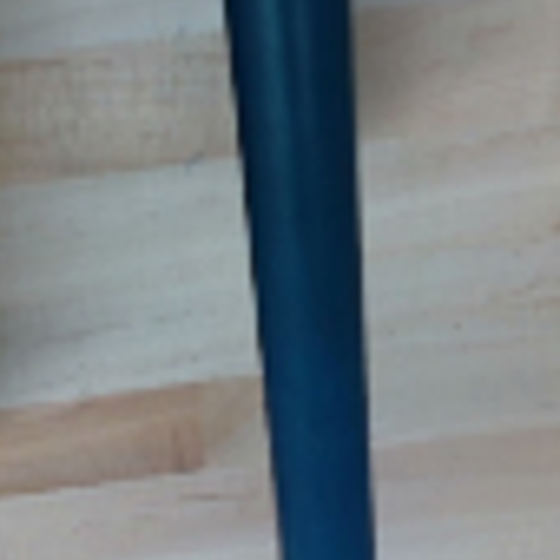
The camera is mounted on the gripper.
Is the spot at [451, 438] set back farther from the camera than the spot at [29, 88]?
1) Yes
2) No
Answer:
1)
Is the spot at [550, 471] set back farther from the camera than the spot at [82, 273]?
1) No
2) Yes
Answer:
2)
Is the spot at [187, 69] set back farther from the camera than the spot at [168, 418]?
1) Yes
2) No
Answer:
2)
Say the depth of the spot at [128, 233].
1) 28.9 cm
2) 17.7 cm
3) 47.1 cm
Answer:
1)
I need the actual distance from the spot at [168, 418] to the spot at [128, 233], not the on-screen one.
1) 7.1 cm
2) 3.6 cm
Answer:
1)
